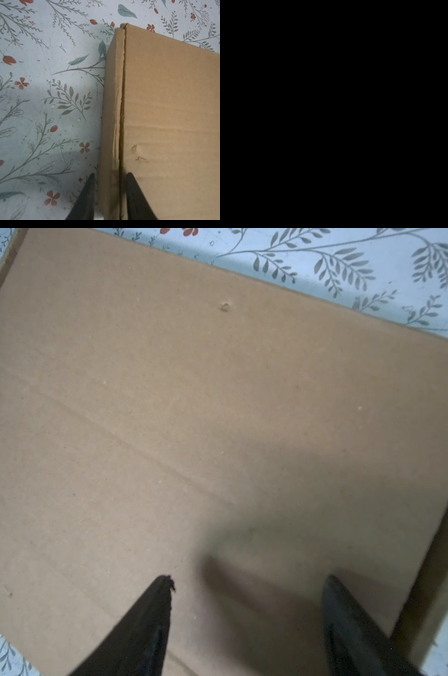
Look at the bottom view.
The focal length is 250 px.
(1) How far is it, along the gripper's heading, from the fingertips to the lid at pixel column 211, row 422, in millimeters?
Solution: roughly 46 mm
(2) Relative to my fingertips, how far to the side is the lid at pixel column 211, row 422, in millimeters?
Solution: left: 14 mm
